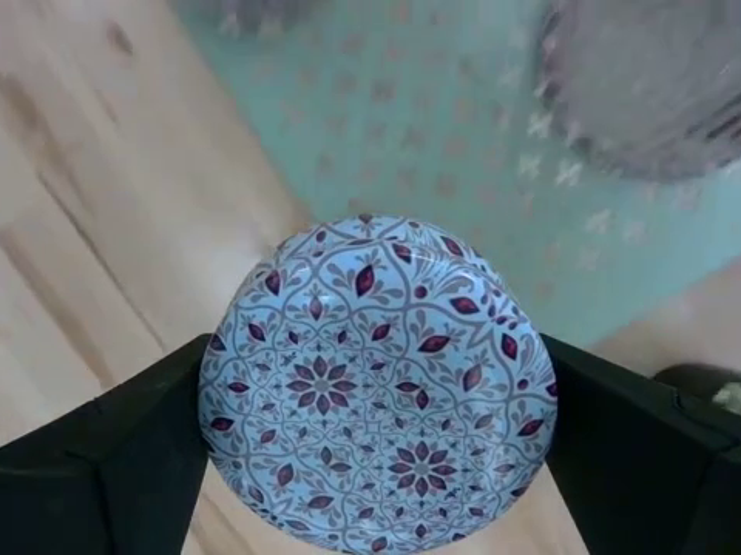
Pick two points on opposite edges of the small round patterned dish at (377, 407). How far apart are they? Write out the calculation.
Real size ≈ 5.9 cm
Edges: (230, 486), (513, 297)
Size in pixels = √((513 - 230)² + (486 - 297)²) = 340 px
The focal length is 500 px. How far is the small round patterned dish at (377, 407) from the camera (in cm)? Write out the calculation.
Distance from the camera = focal length × real size / size in pixels = 500 × 5.9 / 340 = 8.7 cm
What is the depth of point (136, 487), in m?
0.066
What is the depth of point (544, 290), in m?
0.279
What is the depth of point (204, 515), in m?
0.293
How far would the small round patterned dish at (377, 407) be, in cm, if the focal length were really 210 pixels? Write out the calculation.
Distance from the camera = focal length × real size / size in pixels = 210 × 5.9 / 340 = 3.6 cm
